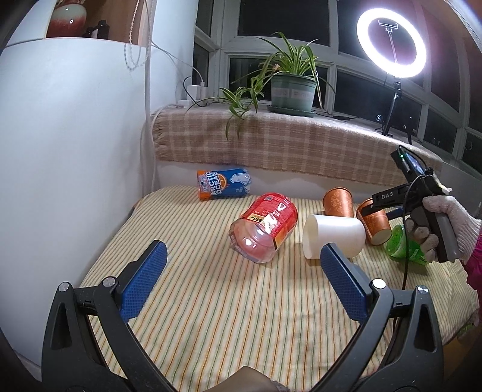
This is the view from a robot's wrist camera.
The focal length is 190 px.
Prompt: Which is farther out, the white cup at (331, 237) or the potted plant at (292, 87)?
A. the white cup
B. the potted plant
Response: B

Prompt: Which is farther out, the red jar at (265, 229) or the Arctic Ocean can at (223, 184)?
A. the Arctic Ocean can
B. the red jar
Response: A

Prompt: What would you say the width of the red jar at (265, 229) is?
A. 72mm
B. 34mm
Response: A

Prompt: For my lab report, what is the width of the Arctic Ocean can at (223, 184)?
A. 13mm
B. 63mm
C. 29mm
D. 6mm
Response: B

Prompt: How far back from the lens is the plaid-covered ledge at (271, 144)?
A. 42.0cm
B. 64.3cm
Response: A

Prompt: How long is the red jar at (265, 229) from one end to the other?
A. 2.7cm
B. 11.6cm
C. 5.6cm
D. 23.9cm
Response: B

